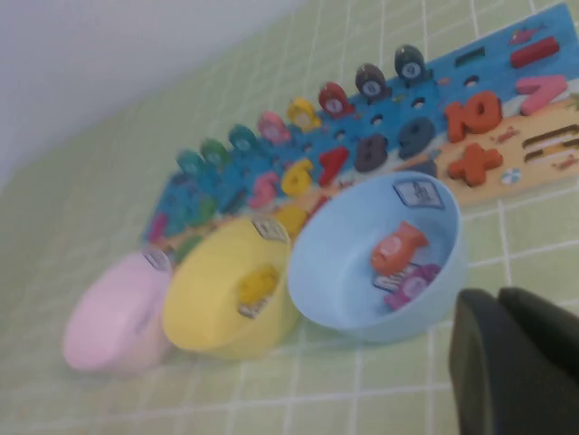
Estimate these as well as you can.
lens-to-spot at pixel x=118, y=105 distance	37.6 inches
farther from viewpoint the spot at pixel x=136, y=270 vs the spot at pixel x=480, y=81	The spot at pixel x=136, y=270
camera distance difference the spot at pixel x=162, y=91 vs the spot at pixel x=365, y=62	12.7 inches
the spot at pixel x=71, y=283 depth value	26.0 inches
